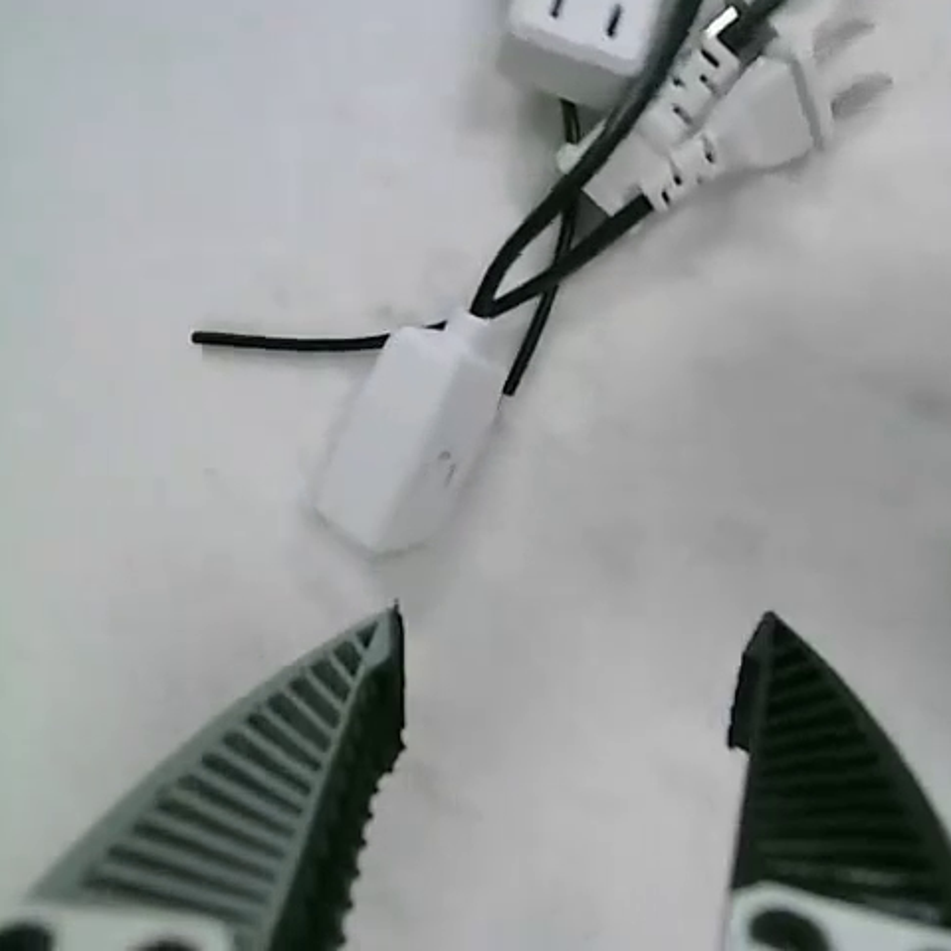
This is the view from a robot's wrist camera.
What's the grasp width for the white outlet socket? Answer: 0.034 meters
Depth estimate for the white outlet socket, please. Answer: 0.191 meters
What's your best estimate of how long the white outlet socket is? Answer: 0.056 meters
